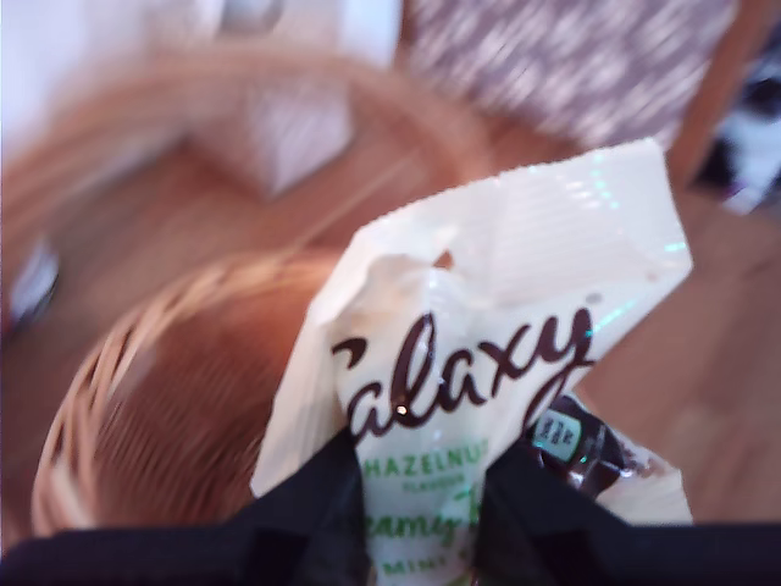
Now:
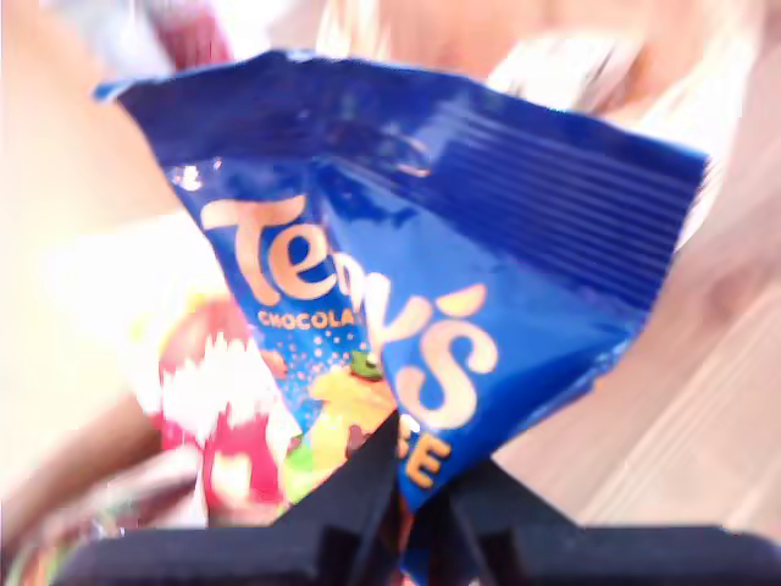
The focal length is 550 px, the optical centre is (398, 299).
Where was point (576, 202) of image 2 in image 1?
moved
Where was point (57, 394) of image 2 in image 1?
out of view
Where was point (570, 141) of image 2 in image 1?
moved
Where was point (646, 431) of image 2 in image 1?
out of view
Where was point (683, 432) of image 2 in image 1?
out of view
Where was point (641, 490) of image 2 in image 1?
out of view
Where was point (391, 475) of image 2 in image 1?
on the gripper
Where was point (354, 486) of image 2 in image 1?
on the gripper
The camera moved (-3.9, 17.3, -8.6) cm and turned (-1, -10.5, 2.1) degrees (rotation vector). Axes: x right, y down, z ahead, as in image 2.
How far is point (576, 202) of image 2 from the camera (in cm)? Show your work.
Match in image 1: it moved, so can't triangulate
Depth: about 8.1 cm
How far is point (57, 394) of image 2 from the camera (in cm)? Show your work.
Match in image 1: out of view, so can't triangulate
Depth: about 26.6 cm
